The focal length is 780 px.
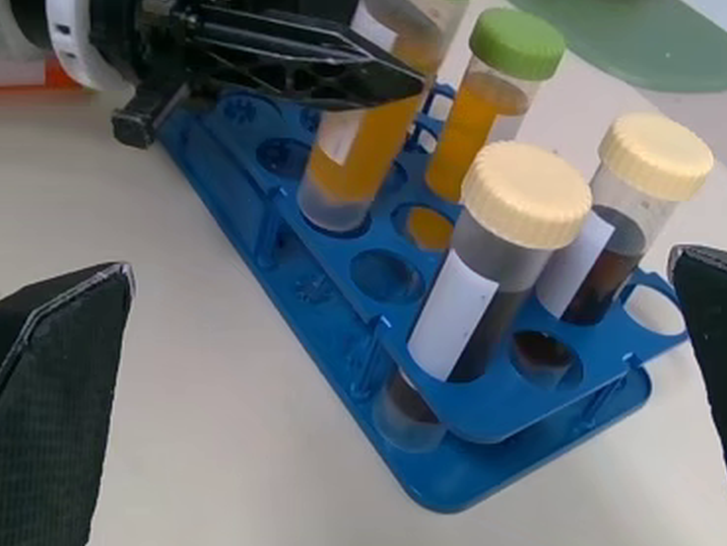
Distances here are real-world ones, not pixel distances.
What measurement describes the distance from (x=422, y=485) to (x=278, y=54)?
5.87 inches

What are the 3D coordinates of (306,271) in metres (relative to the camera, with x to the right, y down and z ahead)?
(-0.023, -0.001, 0.315)

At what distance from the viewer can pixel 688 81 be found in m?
0.61

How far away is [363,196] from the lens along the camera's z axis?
27.5 centimetres

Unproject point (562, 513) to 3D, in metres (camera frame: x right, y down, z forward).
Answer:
(0.070, 0.085, 0.283)

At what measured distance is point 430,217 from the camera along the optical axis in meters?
0.31

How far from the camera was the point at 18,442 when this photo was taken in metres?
0.07

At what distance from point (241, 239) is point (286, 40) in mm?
109

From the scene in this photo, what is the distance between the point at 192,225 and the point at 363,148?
104 mm

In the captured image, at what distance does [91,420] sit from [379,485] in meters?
0.20

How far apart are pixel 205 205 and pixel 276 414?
108mm

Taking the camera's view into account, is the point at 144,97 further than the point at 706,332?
Yes

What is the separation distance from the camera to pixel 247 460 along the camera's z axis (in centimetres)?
26.0

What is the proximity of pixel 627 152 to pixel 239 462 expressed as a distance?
6.25 inches

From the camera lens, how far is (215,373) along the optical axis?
281 millimetres

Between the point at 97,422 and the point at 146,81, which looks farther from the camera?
the point at 146,81

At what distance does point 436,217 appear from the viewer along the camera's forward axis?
0.31 meters

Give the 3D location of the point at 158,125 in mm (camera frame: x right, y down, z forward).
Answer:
(-64, -46, 236)

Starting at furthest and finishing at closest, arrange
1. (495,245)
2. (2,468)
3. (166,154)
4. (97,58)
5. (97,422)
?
(166,154) → (97,58) → (495,245) → (97,422) → (2,468)

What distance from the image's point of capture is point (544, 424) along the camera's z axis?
0.959ft

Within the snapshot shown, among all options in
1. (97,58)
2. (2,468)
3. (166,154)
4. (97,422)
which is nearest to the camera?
(2,468)

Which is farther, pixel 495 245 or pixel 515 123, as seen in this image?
pixel 515 123

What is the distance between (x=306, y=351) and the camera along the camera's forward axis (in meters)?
0.30
